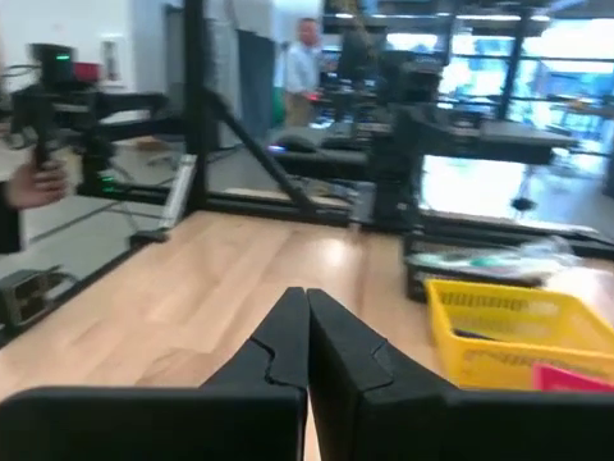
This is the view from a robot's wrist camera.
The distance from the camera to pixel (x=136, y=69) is 4430 millimetres.
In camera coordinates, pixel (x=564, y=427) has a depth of 36 millimetres.
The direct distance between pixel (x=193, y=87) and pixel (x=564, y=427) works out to 776 millimetres.
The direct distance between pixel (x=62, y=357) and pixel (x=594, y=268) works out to 746 millimetres.
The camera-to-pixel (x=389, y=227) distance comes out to 745 millimetres.
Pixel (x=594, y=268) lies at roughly 679 millimetres from the camera.
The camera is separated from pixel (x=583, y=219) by 3164 millimetres.
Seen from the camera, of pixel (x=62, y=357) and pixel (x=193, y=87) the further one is pixel (x=193, y=87).
